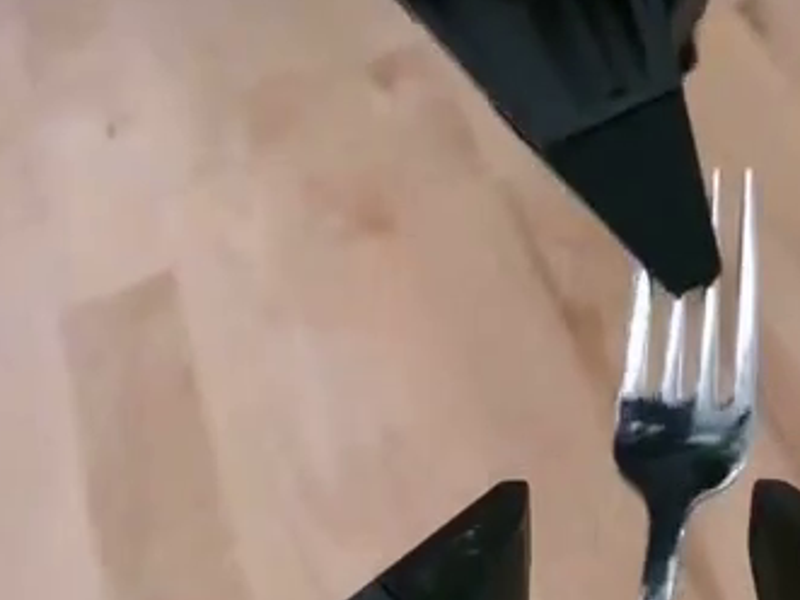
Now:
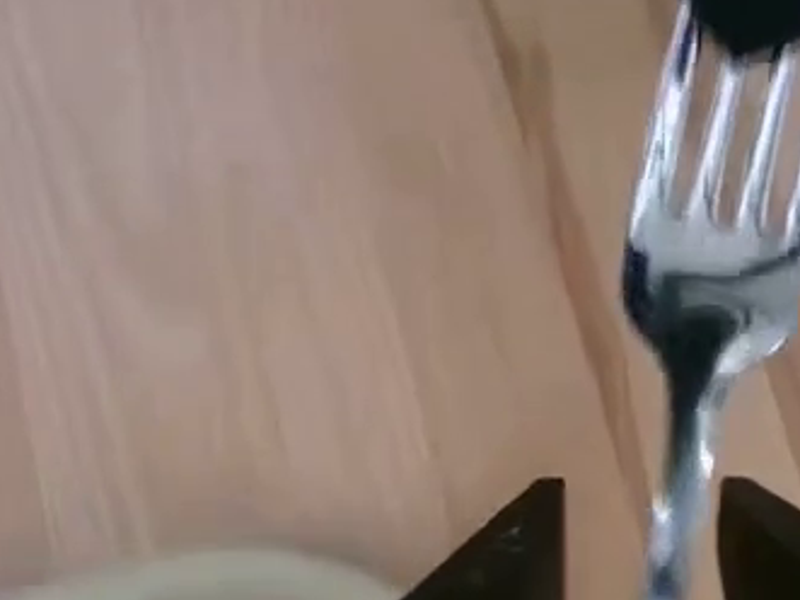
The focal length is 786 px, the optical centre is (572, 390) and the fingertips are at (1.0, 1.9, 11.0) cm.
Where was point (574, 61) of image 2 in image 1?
[617, 310]
